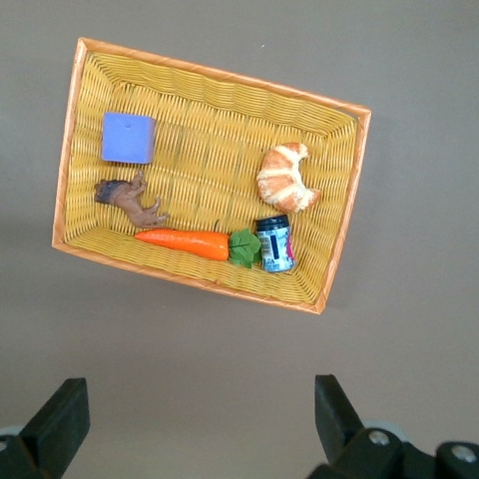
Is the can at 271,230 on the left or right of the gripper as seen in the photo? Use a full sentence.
For alignment with the can at 271,230, the direction of travel is right.

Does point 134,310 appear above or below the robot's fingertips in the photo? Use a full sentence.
Point 134,310 appears above the robot's fingertips in the photo.

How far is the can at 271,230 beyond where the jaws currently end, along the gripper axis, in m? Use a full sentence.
To be level with the can at 271,230, the gripper must still advance 0.382 metres.

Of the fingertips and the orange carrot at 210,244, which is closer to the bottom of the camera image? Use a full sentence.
The fingertips are closer to the bottom edge than the orange carrot at 210,244.

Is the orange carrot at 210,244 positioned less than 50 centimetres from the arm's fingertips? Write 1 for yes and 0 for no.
1

